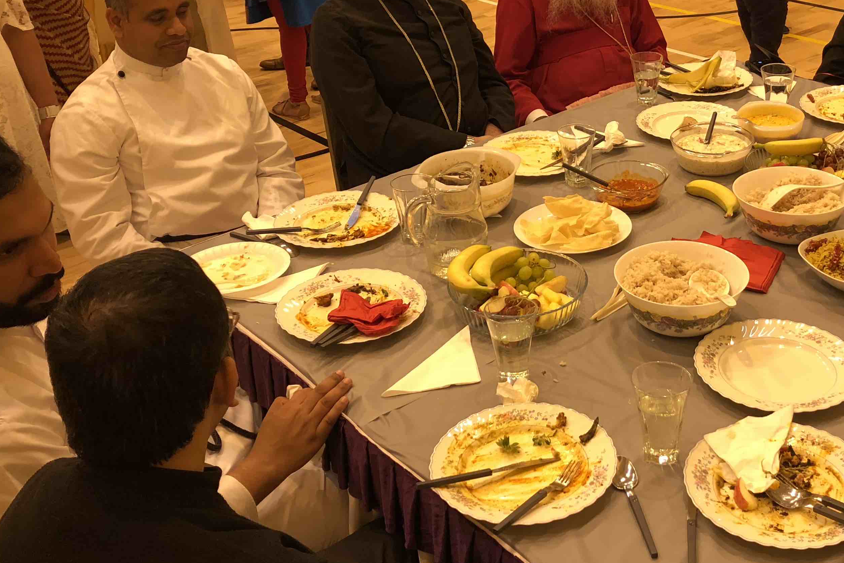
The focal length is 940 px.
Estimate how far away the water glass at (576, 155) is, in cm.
265.2
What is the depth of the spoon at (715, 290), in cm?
198.1
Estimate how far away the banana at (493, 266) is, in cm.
203.9
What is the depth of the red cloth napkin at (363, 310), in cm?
198.2
